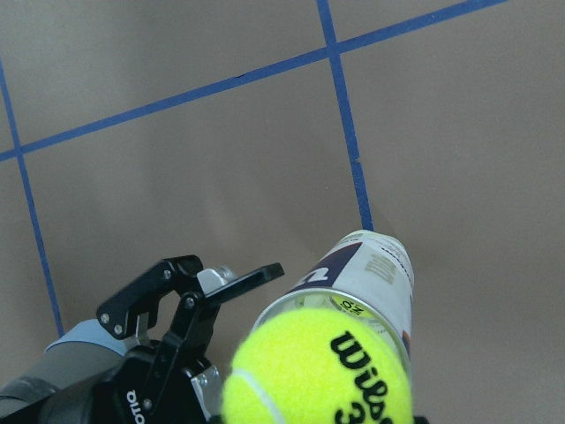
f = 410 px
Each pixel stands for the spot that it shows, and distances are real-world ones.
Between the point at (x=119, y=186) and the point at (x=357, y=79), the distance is 28.6 centimetres.
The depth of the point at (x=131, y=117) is 44.9 centimetres.
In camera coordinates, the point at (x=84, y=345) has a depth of 33.3 centimetres.
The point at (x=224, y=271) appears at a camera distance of 18.4 centimetres.
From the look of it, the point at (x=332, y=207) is 39.0 centimetres from the camera.
